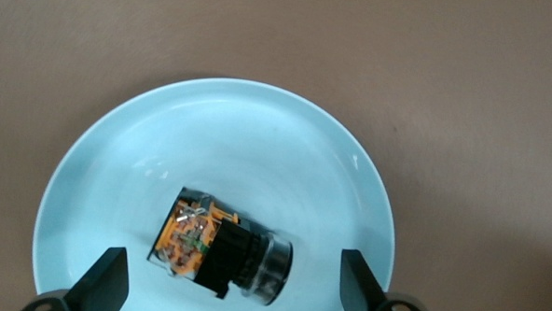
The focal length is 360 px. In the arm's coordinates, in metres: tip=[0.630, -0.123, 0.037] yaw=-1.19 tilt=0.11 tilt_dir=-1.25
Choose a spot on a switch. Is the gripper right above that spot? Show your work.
Switch: pixel (220, 250)
Spot straight below the gripper: (232, 257)
Gap right in the image ~ -0.006 m
Gap up in the image ~ 0.004 m
Image right, in the arm's axes = (cos(yaw), sin(yaw)) = (cos(-1.19), sin(-1.19)) = (0.372, -0.928)
Image up, in the arm's axes = (-sin(yaw), cos(yaw)) = (0.928, 0.372)
Move = gap right * image right + gap up * image up = -0.006 * (0.372, -0.928) + 0.004 * (0.928, 0.372) = (0.001, 0.007) m
New position = tip + move = (0.630, -0.123) + (0.001, 0.007) = (0.631, -0.116) m
Length of the move = sqrt(0.001**2 + 0.007**2) = 0.007 m
Lined up (within 0.02 m)? 0.007 < 0.02, so yes
